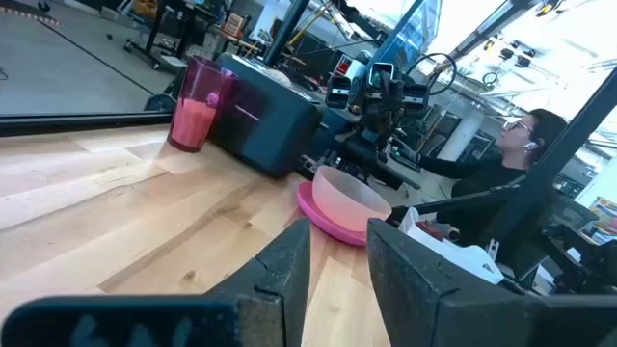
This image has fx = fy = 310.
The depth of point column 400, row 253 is 0.08 m.
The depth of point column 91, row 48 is 3.44 m.
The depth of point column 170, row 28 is 4.27 m.
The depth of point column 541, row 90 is 4.33 m.
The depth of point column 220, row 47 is 4.63 m.
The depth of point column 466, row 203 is 0.71 m.
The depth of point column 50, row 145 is 0.39 m.
